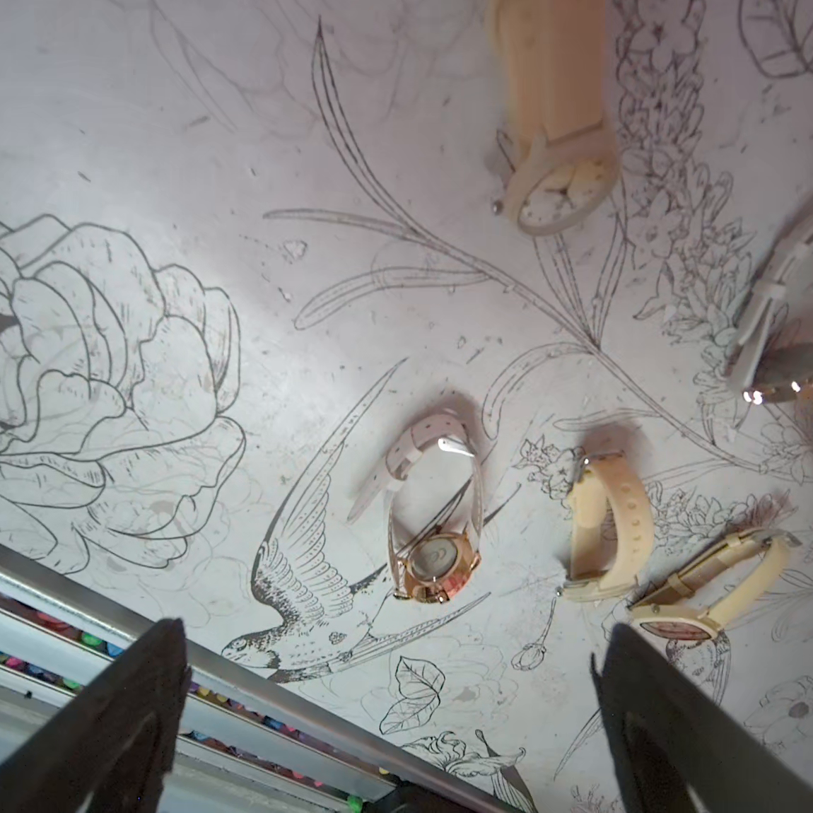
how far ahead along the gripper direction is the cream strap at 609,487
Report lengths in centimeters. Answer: 7.9 centimeters.
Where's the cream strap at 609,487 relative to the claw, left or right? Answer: Right.
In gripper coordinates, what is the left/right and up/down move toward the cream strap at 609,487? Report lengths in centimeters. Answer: Right 8.0 centimeters; down 2.6 centimeters.
